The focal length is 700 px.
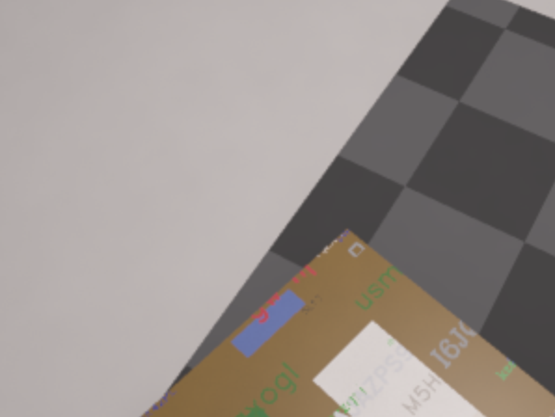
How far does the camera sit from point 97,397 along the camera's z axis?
25.3 cm

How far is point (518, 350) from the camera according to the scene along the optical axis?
246mm

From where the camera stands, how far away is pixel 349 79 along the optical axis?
12.83 inches

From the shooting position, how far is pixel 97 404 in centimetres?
25.2

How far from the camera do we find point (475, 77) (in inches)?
12.55

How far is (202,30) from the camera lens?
0.349m

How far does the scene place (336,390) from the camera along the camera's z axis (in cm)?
22.9

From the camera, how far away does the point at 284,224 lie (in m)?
0.286
